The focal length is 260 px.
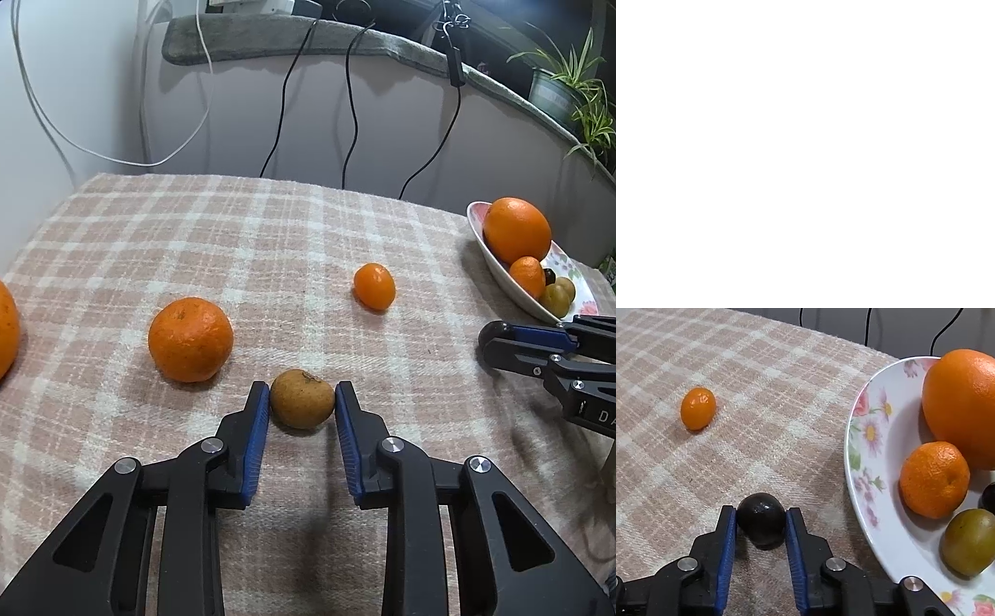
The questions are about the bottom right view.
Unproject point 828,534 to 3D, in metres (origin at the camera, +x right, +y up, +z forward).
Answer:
(0.013, -0.037, 0.129)

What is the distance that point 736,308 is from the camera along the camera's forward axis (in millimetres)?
478

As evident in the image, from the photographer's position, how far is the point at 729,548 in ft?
0.29

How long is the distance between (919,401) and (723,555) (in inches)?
5.69

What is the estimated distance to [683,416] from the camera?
0.504 ft

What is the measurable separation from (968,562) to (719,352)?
23.9 centimetres

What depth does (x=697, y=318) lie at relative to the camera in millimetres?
253

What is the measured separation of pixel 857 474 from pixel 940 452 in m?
0.04

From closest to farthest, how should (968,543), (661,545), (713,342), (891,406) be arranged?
(968,543) < (661,545) < (891,406) < (713,342)

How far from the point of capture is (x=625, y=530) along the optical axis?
11.9 cm

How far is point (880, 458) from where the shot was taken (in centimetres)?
12.9

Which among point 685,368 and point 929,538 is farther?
point 685,368

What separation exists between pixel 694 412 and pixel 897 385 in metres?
0.13

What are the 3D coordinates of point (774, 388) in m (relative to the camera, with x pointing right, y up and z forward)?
(-0.022, 0.054, 0.185)

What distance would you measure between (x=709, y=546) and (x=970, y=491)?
0.15m

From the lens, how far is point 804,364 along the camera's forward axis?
20.2cm

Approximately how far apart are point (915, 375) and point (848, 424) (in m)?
0.07

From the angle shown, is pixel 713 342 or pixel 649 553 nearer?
pixel 649 553

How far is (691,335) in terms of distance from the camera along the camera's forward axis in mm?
230

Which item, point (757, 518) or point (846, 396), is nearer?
point (757, 518)

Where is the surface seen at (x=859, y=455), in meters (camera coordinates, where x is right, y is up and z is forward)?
(0.025, 0.003, 0.119)

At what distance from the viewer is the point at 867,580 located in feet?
0.25

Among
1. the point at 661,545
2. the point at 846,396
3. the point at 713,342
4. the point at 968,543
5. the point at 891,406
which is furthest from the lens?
the point at 713,342
